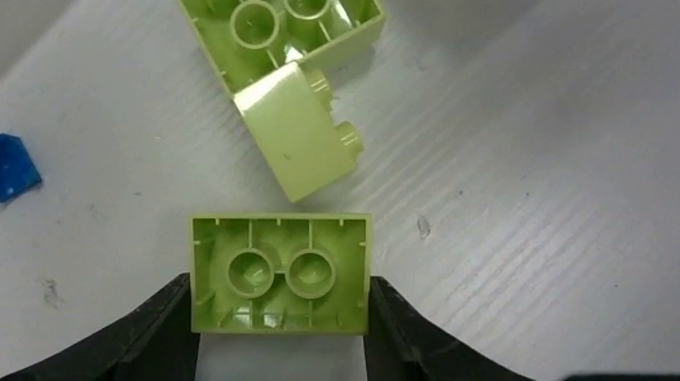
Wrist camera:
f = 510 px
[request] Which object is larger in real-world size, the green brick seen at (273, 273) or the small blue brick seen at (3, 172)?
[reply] the green brick
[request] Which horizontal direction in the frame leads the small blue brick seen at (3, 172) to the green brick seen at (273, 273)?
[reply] right
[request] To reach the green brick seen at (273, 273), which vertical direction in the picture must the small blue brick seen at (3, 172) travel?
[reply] down
